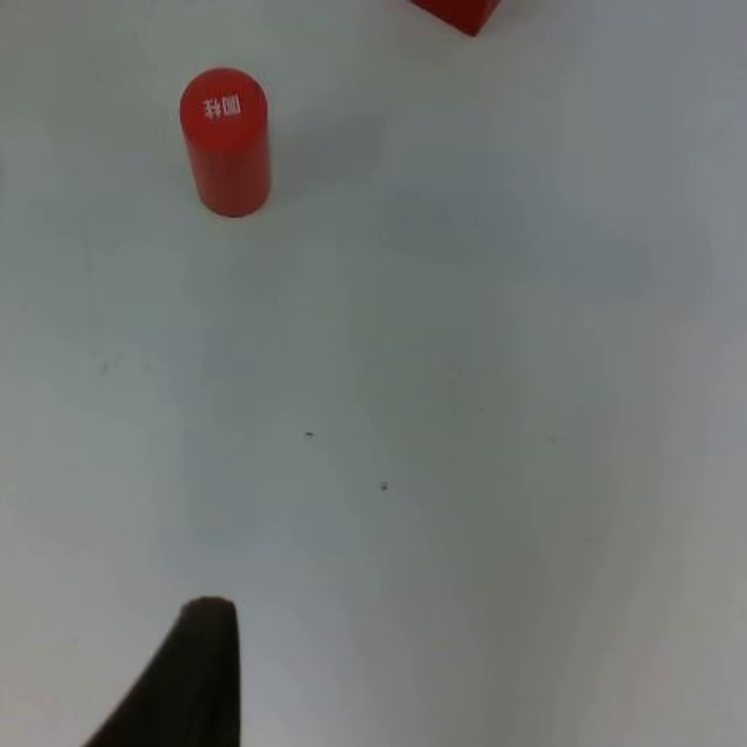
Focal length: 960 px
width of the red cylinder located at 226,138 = 2.9 centimetres
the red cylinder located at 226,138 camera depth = 31.8 centimetres
